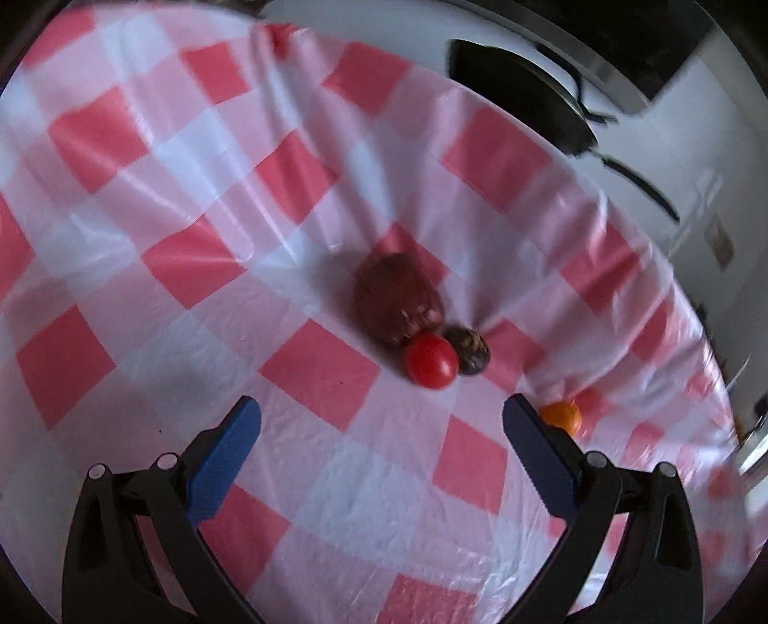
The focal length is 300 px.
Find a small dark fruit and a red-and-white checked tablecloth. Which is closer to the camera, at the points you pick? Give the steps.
Small dark fruit: at (468, 349), depth ≈ 21.0 cm
Red-and-white checked tablecloth: at (312, 364), depth ≈ 16.5 cm
Depths: 16.5 < 21.0
Closer to the camera: red-and-white checked tablecloth
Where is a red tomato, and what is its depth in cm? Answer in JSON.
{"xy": [430, 360], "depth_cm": 17.5}
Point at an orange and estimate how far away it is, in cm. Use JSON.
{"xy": [560, 416], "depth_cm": 20.4}
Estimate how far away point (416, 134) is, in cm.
17.1
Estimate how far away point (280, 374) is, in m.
0.150
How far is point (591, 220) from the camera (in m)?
0.153
